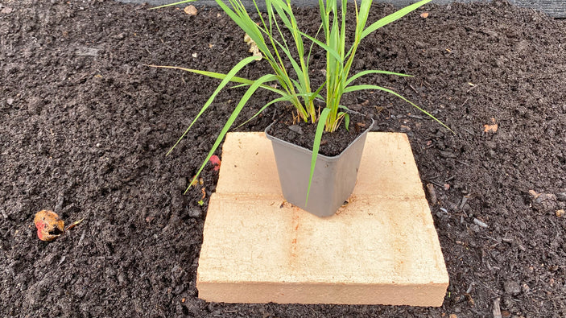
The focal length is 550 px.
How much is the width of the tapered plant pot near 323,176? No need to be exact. 82mm, roughly.
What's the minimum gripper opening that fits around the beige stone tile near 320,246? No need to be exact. It's about 246mm across.
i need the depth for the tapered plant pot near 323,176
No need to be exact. 562mm.
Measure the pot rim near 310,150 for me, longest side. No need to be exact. Somewhere around 110mm.
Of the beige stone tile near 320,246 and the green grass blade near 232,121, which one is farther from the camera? My answer is the beige stone tile.
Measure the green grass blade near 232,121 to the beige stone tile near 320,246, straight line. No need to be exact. About 193mm.
